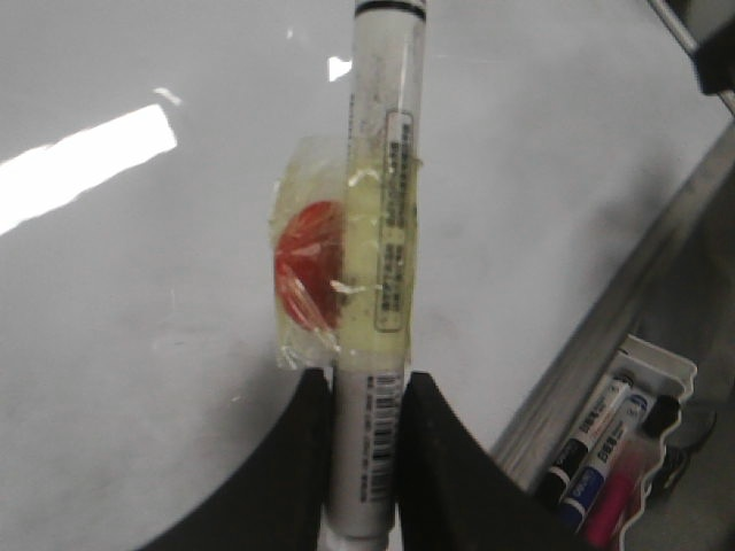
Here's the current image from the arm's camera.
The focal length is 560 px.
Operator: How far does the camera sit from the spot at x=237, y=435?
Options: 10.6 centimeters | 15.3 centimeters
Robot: 15.3 centimeters
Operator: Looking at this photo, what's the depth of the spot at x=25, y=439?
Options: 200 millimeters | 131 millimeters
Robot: 131 millimeters
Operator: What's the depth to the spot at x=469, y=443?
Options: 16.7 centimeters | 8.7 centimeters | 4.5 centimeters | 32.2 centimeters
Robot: 8.7 centimeters
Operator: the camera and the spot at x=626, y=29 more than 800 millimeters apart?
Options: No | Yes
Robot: No
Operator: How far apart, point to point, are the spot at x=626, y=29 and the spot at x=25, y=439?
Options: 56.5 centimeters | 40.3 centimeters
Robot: 40.3 centimeters
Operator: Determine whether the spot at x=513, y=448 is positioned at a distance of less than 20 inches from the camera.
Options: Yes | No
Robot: Yes
